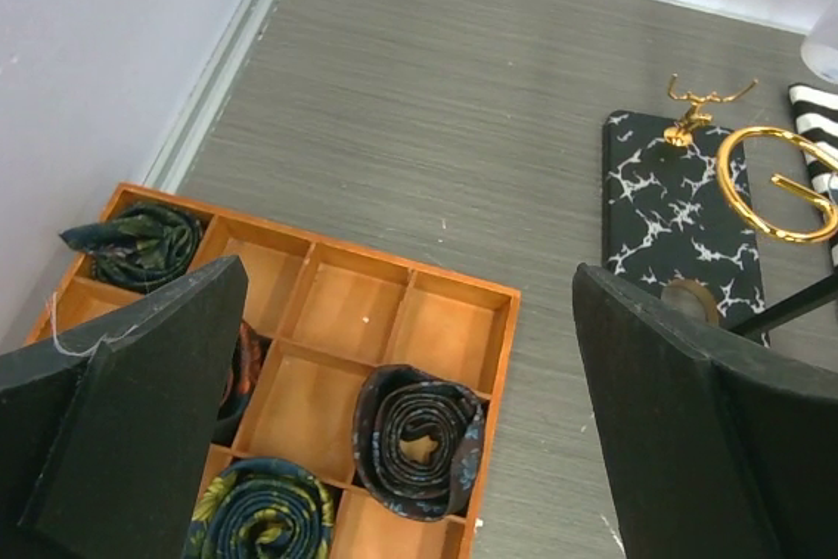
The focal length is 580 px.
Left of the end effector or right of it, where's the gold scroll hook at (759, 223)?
Right
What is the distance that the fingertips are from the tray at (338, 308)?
352 millimeters
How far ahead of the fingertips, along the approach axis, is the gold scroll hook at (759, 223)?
54 millimeters
